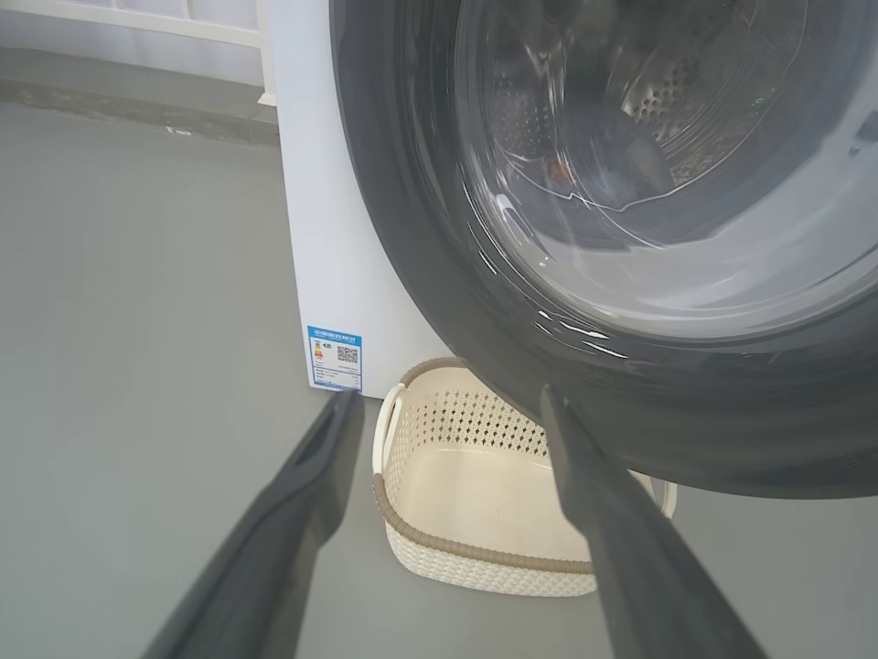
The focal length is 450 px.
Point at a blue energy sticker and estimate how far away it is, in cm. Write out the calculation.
Position in the image: (337, 367)
Opposite edges: (310, 358), (360, 358)
Size in the image = 360 - 310 = 50 px
Actual size ~ 6.5 cm
Depth = focal length * actual size / size in the image = 450 * 6.5 / 50 = 58.5 cm
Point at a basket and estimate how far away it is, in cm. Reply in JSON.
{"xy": [439, 509], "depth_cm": 52.4}
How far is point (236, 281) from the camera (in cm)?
73.7
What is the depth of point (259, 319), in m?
0.686
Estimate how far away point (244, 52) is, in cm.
97.3
